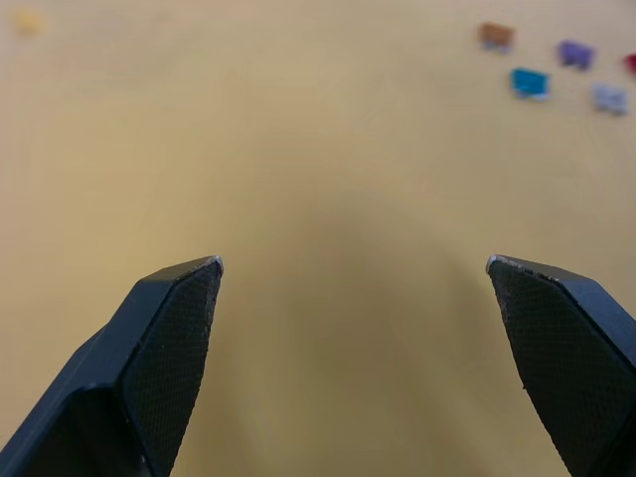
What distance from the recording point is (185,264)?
94mm

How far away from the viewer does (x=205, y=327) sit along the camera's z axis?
91mm

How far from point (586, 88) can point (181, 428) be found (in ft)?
0.839

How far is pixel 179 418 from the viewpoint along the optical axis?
7.4 cm

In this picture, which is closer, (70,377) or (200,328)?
(70,377)

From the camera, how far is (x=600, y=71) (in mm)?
221

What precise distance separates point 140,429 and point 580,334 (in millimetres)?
75

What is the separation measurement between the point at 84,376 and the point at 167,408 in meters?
0.018

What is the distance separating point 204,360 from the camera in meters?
0.090

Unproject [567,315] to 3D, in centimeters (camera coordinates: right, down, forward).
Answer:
(4.6, 1.4, 7.0)

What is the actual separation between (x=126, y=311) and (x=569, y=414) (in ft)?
0.267

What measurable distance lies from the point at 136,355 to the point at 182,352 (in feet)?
0.054

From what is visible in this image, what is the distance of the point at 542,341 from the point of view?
0.079 m

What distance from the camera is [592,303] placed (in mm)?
68

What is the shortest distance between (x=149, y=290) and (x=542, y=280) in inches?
3.04

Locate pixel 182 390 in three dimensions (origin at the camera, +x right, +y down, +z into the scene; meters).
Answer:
(-0.026, 0.030, 0.075)

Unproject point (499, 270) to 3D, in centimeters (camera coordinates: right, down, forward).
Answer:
(4.7, 0.9, 9.9)

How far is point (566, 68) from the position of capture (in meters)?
0.221

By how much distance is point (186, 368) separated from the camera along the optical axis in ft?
0.253
